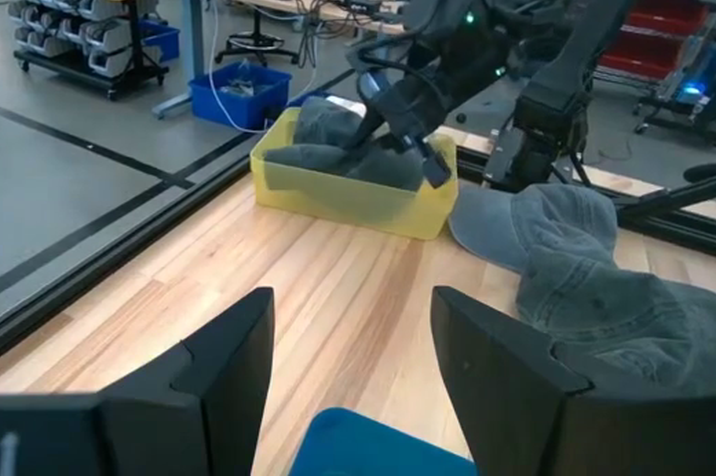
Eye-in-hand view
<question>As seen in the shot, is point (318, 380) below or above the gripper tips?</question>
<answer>below</answer>
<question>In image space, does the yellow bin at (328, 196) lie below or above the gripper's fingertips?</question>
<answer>above</answer>
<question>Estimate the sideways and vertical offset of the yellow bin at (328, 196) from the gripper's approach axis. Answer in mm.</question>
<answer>right 5 millimeters, then down 90 millimeters</answer>
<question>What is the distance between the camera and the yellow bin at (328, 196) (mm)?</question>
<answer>551 millimeters</answer>
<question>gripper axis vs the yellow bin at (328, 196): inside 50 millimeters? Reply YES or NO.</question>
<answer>NO</answer>
